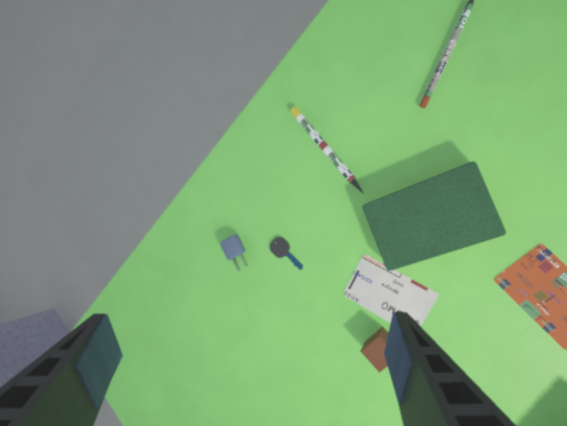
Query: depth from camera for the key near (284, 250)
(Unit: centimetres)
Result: 41.5
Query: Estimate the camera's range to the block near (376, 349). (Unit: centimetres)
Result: 35.1
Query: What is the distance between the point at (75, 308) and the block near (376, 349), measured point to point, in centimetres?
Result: 203.5
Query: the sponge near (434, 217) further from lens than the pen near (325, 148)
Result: No.
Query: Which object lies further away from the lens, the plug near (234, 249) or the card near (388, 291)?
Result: plug
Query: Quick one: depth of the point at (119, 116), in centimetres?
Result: 172.8
